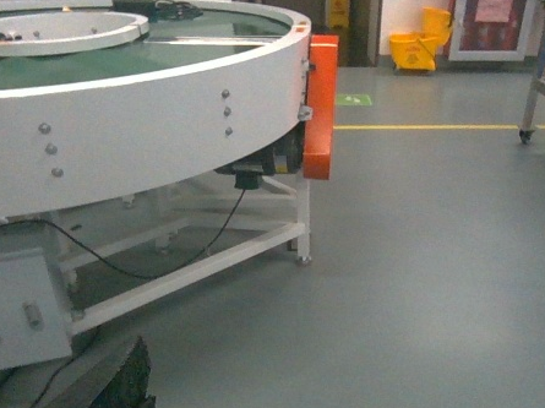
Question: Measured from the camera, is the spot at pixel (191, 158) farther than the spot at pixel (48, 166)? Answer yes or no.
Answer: yes

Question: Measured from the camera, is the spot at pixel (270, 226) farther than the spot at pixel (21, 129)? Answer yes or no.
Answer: yes

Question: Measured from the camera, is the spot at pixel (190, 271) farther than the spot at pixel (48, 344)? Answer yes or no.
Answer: yes

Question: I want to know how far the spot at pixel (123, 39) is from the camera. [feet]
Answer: approx. 5.2 feet

